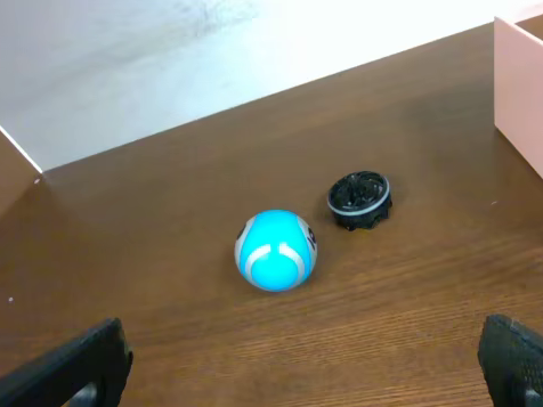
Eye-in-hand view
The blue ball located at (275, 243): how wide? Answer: 5.7 cm, roughly.
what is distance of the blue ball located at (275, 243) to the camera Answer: Estimated at 25.1 cm.
